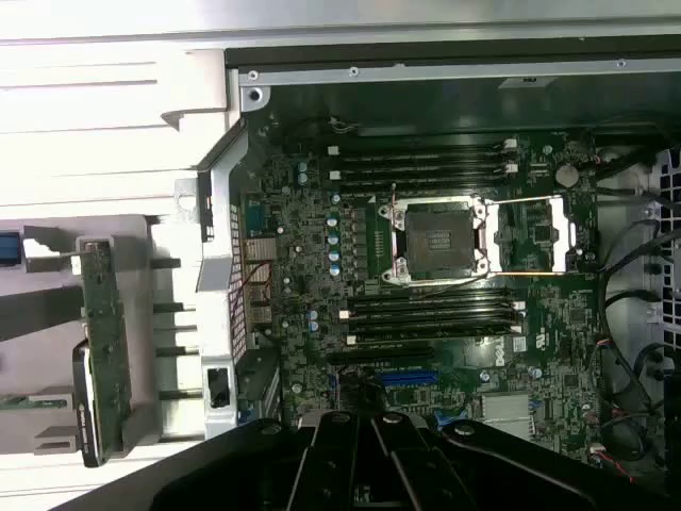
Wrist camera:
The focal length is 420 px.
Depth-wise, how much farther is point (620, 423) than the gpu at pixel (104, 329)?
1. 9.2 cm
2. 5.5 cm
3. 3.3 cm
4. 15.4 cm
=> 2
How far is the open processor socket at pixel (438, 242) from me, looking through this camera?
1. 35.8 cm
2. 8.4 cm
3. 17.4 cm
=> 1
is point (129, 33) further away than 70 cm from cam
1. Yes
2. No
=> 2
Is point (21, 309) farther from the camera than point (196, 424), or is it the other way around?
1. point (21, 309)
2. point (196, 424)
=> 2
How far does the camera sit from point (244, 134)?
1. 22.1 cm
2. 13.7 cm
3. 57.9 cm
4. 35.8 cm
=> 1
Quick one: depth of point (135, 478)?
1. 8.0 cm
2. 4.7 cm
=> 1
